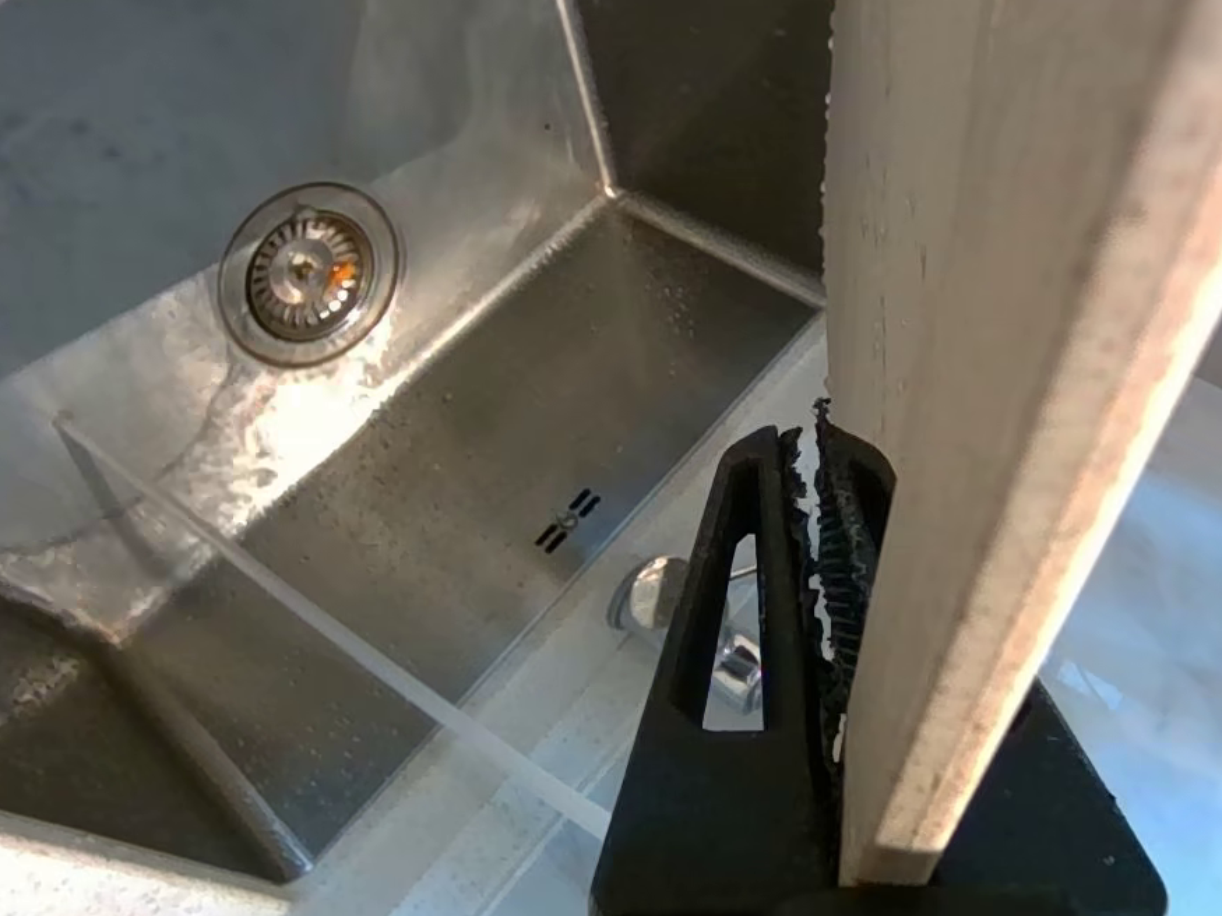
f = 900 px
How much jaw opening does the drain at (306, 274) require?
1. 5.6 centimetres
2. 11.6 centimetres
2
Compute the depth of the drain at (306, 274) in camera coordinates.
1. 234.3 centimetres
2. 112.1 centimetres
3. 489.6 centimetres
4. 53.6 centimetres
4
